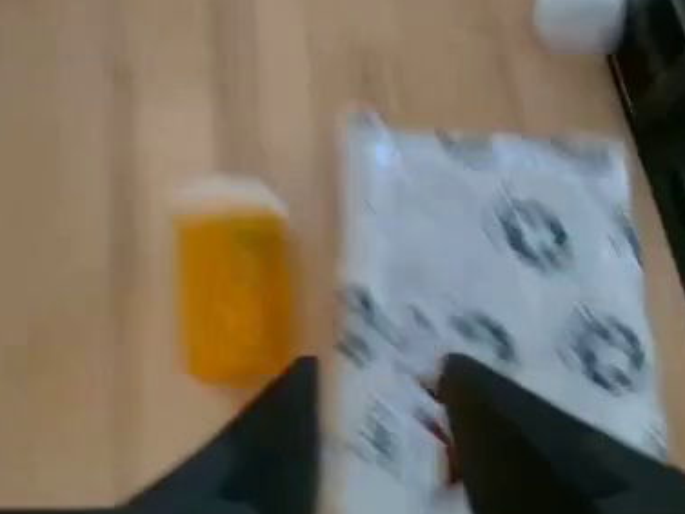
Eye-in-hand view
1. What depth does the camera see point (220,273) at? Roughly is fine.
around 23cm
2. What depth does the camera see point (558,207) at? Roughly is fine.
around 23cm
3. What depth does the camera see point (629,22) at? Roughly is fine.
around 26cm
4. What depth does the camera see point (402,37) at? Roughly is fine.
around 29cm
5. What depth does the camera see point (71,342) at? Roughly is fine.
around 24cm
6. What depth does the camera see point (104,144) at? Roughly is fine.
around 27cm
